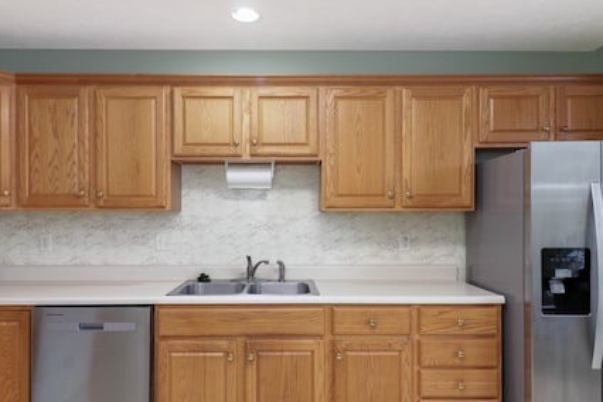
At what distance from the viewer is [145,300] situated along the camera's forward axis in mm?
2708

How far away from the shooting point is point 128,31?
10.2 ft

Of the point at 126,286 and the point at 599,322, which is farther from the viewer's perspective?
the point at 126,286

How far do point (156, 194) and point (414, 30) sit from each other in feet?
5.89

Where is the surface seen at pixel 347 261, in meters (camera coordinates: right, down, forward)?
(0.31, 0.40, 3.50)

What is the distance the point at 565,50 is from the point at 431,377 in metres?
2.28

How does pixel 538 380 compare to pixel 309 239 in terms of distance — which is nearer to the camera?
pixel 538 380

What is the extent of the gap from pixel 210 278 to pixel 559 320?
6.66ft

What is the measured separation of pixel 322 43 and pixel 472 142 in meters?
1.10

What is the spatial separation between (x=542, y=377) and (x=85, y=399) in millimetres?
2298

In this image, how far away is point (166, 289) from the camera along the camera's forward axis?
9.80 ft

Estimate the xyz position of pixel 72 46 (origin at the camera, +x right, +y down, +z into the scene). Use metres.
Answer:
(-1.45, -0.98, 3.34)

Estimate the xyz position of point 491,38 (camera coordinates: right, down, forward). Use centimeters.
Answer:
(115, -98, 329)

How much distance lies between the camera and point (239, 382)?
2747 millimetres

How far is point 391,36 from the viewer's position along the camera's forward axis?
3229 mm

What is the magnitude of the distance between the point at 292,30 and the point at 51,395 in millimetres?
2410

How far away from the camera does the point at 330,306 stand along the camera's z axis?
2803 millimetres

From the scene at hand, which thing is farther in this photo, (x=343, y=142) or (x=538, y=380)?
(x=343, y=142)

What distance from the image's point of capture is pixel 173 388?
8.95ft

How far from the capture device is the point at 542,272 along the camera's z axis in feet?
8.35

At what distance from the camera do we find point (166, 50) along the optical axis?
3.42 m
